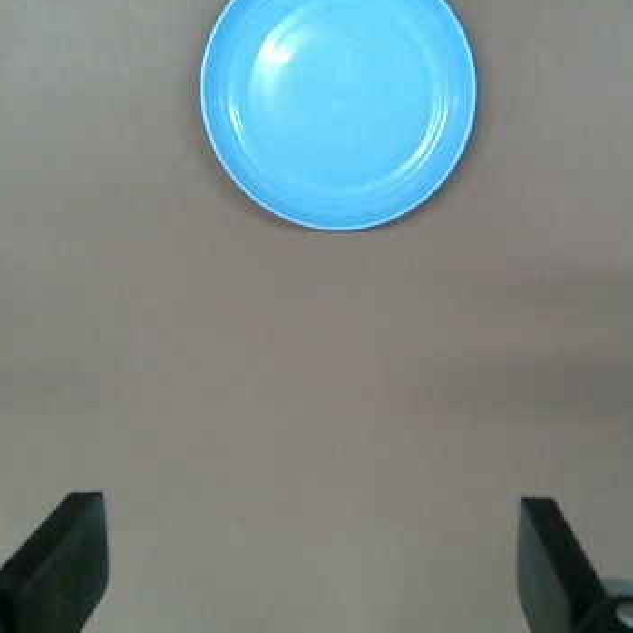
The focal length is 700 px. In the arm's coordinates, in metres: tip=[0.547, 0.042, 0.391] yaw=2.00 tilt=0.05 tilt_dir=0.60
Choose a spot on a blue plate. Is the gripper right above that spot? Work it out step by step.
Blue plate: pixel (338, 87)
Spot straight below the gripper: (341, 250)
Error right in the image ≈ 0.000 m
Error up in the image ≈ 0.123 m
Image right, in the arm's axes = (cos(yaw), sin(yaw)) = (cos(2.00), sin(2.00)) = (-0.416, 0.909)
Image up, in the arm's axes = (-sin(yaw), cos(yaw)) = (-0.909, -0.416)
Move = error right * image right + error up * image up = 0.000 * (-0.416, 0.909) + 0.123 * (-0.909, -0.416) = (-0.112, -0.051) m
Target = tip + move = (0.547, 0.042) + (-0.112, -0.051) = (0.435, -0.009) m
Length of the move = sqrt((-0.112)^2 + (-0.051)^2) = 0.123 m
Lined up (within 0.02 m)? 0.123 >= 0.02, so no
